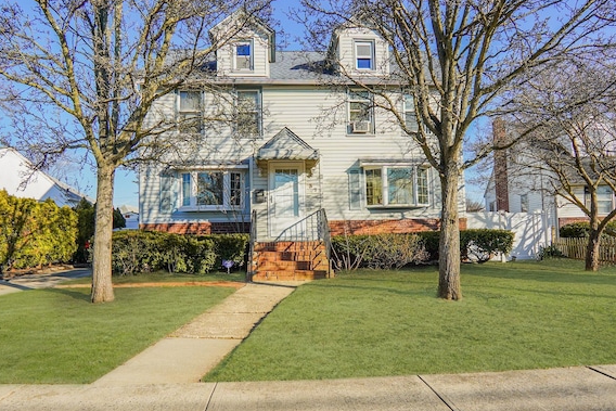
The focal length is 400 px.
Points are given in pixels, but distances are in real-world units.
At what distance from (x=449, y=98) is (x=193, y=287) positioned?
23.2 feet

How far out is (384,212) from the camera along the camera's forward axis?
14796mm

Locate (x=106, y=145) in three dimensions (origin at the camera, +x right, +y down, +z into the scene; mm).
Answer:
(-4136, -1223, 8311)

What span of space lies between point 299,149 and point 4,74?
7726mm

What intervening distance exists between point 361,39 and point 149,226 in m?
10.3

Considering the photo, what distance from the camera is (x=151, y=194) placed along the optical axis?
14366mm

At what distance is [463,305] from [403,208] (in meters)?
8.10

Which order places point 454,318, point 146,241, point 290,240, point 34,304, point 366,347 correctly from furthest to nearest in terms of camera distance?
point 290,240
point 146,241
point 34,304
point 454,318
point 366,347

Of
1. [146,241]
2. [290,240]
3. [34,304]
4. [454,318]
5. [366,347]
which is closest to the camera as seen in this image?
[366,347]

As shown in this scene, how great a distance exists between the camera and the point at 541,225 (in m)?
18.4

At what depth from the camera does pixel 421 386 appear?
3.69m

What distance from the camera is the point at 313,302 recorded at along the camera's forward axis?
741cm

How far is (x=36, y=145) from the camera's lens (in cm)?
783

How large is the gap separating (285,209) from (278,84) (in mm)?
4587

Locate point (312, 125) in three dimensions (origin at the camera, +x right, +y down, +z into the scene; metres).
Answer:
(0.18, -2.94, 14.93)

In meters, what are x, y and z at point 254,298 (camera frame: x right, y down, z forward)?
(-1.12, 1.94, 8.36)

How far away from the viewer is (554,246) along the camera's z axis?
712 inches

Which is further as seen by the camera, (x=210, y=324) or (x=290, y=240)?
(x=290, y=240)

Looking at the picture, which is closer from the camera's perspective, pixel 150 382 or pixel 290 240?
pixel 150 382

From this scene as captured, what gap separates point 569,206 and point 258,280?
20.0m

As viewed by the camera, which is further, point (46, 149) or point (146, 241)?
point (146, 241)

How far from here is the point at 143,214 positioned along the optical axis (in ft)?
46.7

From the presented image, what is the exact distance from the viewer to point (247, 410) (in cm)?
327
